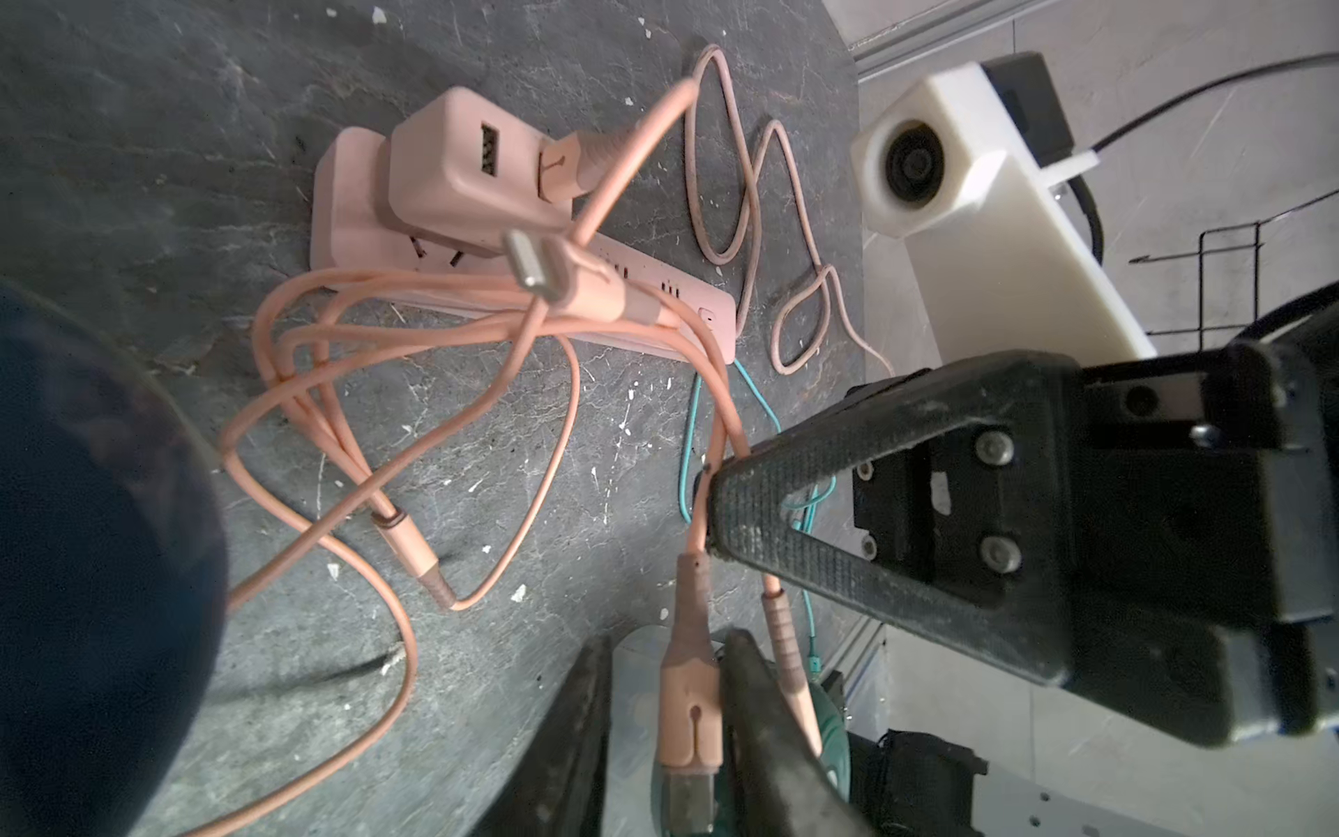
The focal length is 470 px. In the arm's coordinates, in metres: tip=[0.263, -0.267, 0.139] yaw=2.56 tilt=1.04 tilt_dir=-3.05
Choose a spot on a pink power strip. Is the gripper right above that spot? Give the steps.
Pink power strip: at (360, 236)
Where the gripper would land: (394, 572)
Offset right in the image ≈ -0.028 m
Offset up in the image ≈ 0.100 m
Image right, in the arm's axes = (cos(yaw), sin(yaw)) = (cos(2.56), sin(2.56)) = (-0.836, 0.549)
Image up, in the arm's axes = (-sin(yaw), cos(yaw)) = (-0.549, -0.836)
Move = offset right × image right + offset up × image up = -0.028 × (-0.836, 0.549) + 0.100 × (-0.549, -0.836) = (-0.031, -0.099) m
Target = tip + move = (0.263, -0.267) + (-0.031, -0.099) = (0.232, -0.366) m
Length of the move = √((-0.031)² + (-0.099)²) = 0.104 m
Lined up (within 0.02 m)? 0.104 ≥ 0.02, so no
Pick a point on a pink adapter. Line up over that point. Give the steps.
Pink adapter: at (420, 199)
Where the gripper would land: (394, 572)
Offset right in the image ≈ -0.023 m (measured in the arm's xy plane; from this camera angle, the point appears right of the landing spot)
Offset up in the image ≈ 0.103 m
Image right, in the arm's axes = (cos(yaw), sin(yaw)) = (cos(2.56), sin(2.56)) = (-0.836, 0.549)
Image up, in the arm's axes = (-sin(yaw), cos(yaw)) = (-0.549, -0.836)
Move = offset right × image right + offset up × image up = -0.023 × (-0.836, 0.549) + 0.103 × (-0.549, -0.836) = (-0.037, -0.099) m
Target = tip + move = (0.263, -0.267) + (-0.037, -0.099) = (0.226, -0.366) m
Length of the move = √((-0.037)² + (-0.099)²) = 0.106 m
Lined up already (within 0.02 m)? 0.106 ≥ 0.02, so no
